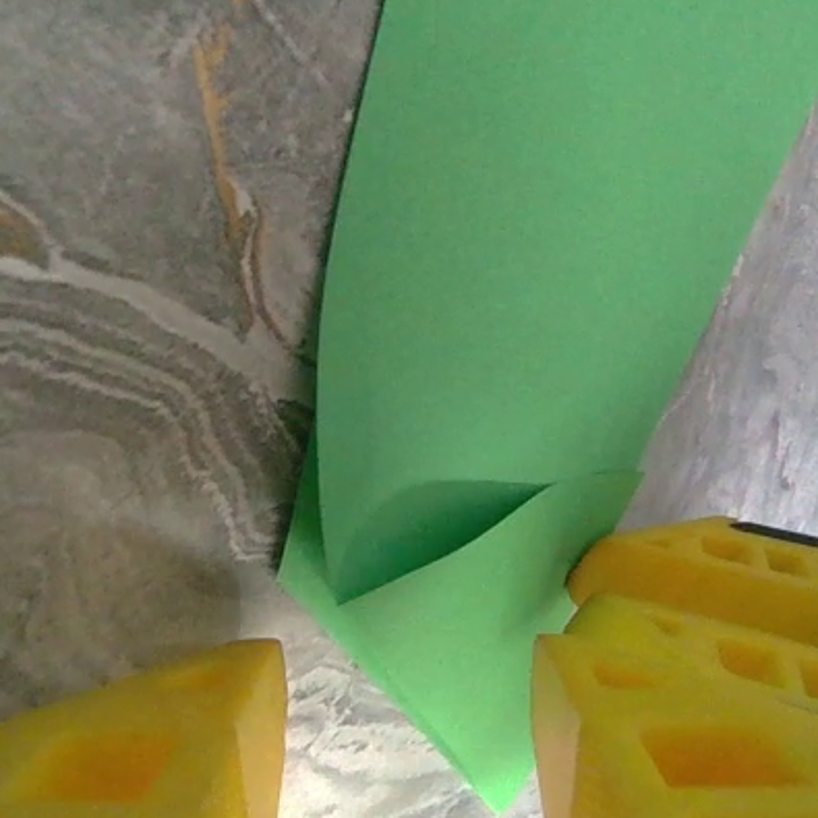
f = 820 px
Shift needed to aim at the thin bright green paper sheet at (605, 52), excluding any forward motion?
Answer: right: 2 cm, then up: 6 cm
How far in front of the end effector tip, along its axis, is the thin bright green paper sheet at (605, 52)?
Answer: 4 cm
